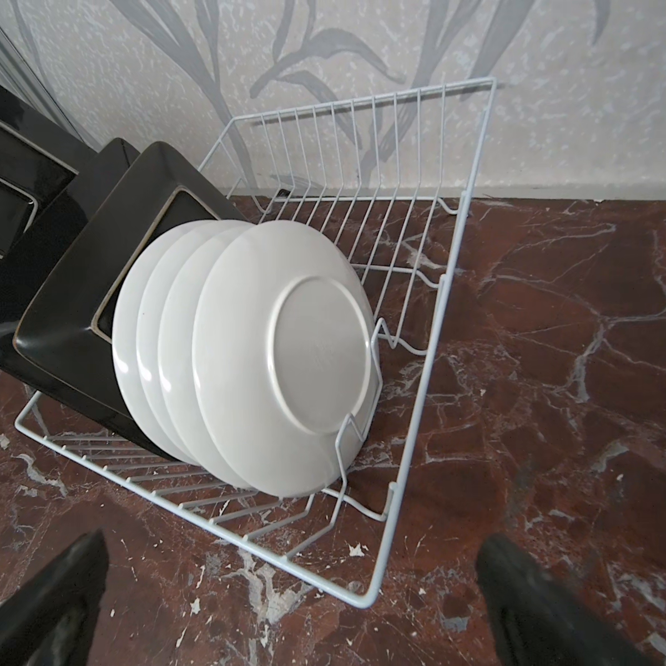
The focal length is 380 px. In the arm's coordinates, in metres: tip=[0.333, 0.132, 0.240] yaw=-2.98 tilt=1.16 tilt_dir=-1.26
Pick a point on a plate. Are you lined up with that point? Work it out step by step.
Plate: pixel (283, 320)
Where the gripper would land if lowered vertically: (364, 597)
Error right in the picture ~ -0.028 m
Error up in the picture ~ 0.149 m
Picture right, in the arm's axes = (cos(yaw), sin(yaw)) = (cos(-2.98), sin(-2.98)) = (-0.987, -0.161)
Picture up, in the arm's axes = (-sin(yaw), cos(yaw)) = (0.161, -0.987)
Move = error right * picture right + error up * picture up = -0.028 * (-0.987, -0.161) + 0.149 * (0.161, -0.987) = (0.052, -0.143) m
Goal = tip + move = (0.333, 0.132) + (0.052, -0.143) = (0.385, -0.011) m
Distance to move = sqrt(0.052**2 + (-0.143)**2) = 0.152 m
Lined up (within 0.02 m)? 0.152 >= 0.02, so no
